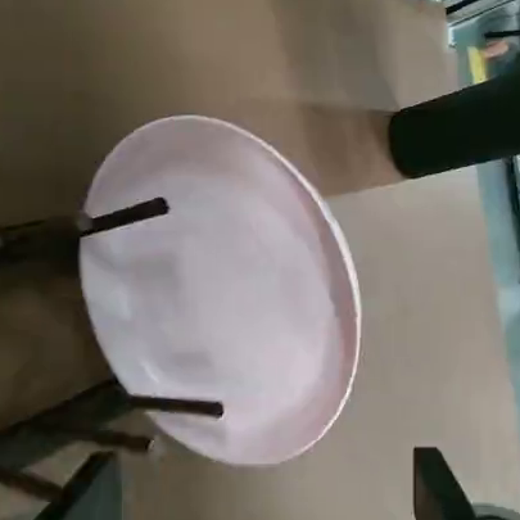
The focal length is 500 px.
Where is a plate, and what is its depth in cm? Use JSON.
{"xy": [225, 298], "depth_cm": 26.3}
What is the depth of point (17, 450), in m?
0.27
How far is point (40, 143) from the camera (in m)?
0.30
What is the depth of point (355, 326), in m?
0.22
